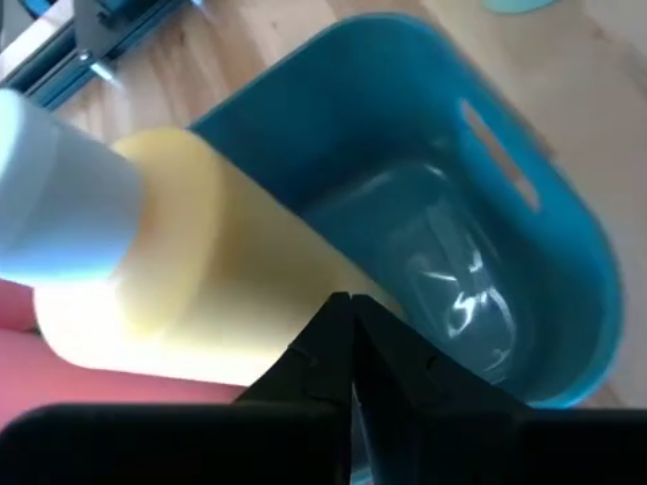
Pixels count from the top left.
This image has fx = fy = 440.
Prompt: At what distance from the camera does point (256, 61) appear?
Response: The distance from the camera to point (256, 61) is 30 centimetres.

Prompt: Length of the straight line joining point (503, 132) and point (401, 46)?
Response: The vector from point (503, 132) to point (401, 46) has a length of 5 centimetres.

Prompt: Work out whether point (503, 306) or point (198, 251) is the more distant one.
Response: In this photo, of point (503, 306) and point (198, 251), the more distant one is point (503, 306).

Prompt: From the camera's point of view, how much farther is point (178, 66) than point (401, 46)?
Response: Depth-wise, point (178, 66) exceeds point (401, 46) by 19 centimetres.

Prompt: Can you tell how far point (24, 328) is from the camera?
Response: The range from the camera to point (24, 328) is 12 centimetres.

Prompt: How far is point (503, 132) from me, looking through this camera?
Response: The distance between the camera and point (503, 132) comes out to 12 centimetres.

